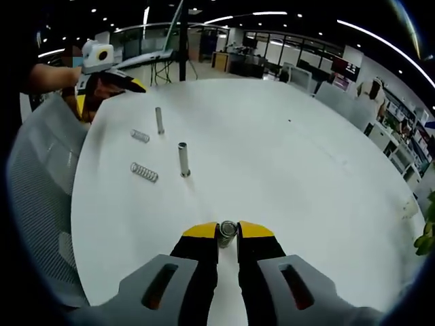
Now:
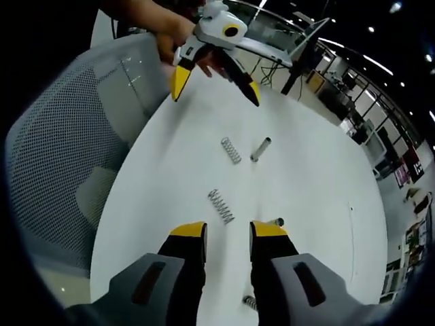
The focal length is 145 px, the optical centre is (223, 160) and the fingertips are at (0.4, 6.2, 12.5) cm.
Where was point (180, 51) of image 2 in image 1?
[76, 87]
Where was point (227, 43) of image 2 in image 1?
[105, 65]
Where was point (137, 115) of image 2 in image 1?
[69, 160]
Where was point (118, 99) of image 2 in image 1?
[52, 152]
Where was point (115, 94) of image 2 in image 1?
[49, 149]
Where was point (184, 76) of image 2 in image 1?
[82, 99]
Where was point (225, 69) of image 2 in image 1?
[114, 84]
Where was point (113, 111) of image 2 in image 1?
[51, 165]
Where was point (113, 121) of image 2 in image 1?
[54, 172]
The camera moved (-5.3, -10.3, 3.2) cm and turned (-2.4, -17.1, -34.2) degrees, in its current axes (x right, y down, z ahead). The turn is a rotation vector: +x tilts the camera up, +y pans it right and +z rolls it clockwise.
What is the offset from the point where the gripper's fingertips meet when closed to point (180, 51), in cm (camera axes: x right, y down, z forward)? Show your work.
Same point in image 1: (76, 87)
Lens distortion: too large to triangulate
Depth ≈ 15.8 cm
Right of the camera ≈ -6.2 cm
Down from the camera ≈ -15.8 cm
Offset = (right, down, depth) − fingertips = (-6.2, -15.8, 15.8) − (0.4, 6.2, 12.5) = (-6.6, -22.0, 3.3) cm
Would closing now pinch that exact spot? no
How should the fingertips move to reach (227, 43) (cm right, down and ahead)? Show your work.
Same point in image 1: (105, 65)
Lens distortion: too large to triangulate
Depth ≈ 18.7 cm
Right of the camera ≈ 0.7 cm
Down from the camera ≈ -20.1 cm
Offset = (right, down, depth) − fingertips = (0.7, -20.1, 18.7) − (0.4, 6.2, 12.5) = (0.3, -26.3, 6.2) cm
Would closing now pinch that exact spot? no
